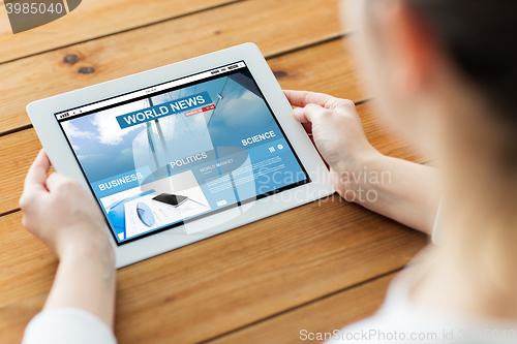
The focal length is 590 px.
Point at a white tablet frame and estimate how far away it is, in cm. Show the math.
Pixel: (168, 74)
Edges: (35, 128), (325, 165)
Apparent size = sqrt((325 - 35)**2 + (165 - 128)**2) = 292 px
Physical size ~ 29.7 cm
Distance from the camera = focal length * physical size / apparent size = 590 * 29.7 / 292 = 60.0 cm
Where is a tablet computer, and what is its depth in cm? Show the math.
Pixel: (182, 151)
Edges: (46, 149), (314, 149)
Apparent size = 314 - 46 = 268 px
Physical size ~ 27.0 cm
Distance from the camera = focal length * physical size / apparent size = 590 * 27.0 / 268 = 59.4 cm
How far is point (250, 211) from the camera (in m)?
0.588
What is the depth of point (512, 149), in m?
0.378
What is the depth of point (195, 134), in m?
0.600
